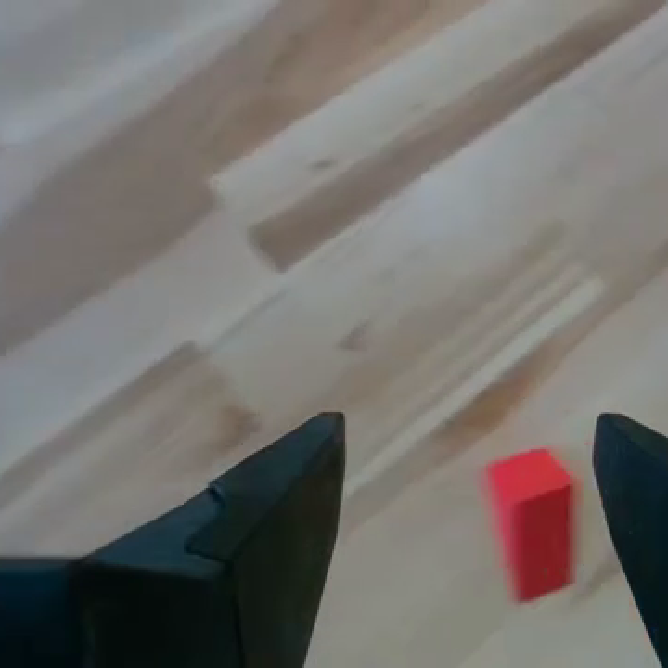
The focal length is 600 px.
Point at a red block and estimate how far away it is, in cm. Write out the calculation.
Pixel: (533, 524)
Opposite edges: (522, 453), (553, 591)
Apparent span = √((553 - 522)² + (591 - 453)²) = 141 px
True span ≈ 6.6 cm
Distance from the camera = focal length · true span / apparent span = 600 · 6.6 / 141 = 28.1 cm
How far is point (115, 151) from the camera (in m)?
0.22
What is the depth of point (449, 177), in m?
0.25
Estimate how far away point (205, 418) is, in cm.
23.2
